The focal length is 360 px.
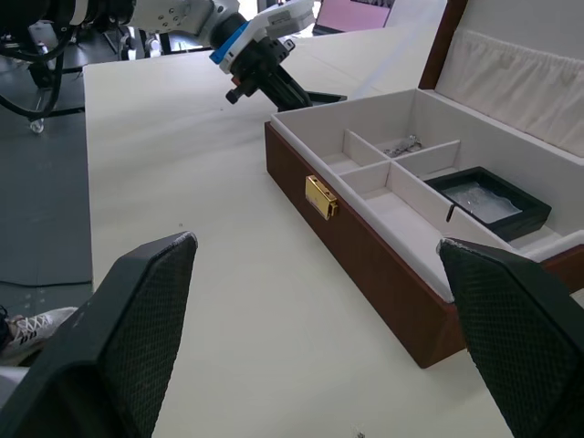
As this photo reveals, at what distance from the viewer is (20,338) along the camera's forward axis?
962 mm

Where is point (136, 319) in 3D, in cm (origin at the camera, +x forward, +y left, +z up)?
(6.4, 2.8, -1.8)

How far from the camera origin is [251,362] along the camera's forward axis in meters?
0.193

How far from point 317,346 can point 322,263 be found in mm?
65

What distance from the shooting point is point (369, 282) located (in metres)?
0.214

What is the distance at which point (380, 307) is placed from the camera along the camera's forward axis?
8.24 inches

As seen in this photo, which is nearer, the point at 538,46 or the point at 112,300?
the point at 112,300

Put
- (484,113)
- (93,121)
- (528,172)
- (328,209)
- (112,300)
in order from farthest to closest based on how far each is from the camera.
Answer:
(93,121) → (484,113) → (528,172) → (328,209) → (112,300)

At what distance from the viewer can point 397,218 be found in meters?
0.276

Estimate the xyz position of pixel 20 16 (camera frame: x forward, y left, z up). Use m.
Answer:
(0.284, 0.218, 0.162)

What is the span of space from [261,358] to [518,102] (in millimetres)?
289

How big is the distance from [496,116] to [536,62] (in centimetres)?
4.9

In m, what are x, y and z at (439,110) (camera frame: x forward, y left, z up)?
(0.337, -0.142, 0.102)

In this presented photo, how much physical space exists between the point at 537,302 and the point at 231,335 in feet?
0.563

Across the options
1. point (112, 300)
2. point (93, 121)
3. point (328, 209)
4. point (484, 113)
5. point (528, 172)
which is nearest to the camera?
point (112, 300)

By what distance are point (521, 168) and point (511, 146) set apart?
0.019 m

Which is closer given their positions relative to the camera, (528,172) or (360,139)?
(528,172)

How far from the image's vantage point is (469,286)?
8.7 centimetres

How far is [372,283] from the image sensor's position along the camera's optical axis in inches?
8.30

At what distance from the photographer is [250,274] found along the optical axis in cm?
24.5

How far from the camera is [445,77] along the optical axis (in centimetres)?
35.7

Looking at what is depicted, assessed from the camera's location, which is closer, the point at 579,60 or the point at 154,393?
the point at 154,393

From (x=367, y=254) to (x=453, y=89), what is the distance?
23.7 centimetres
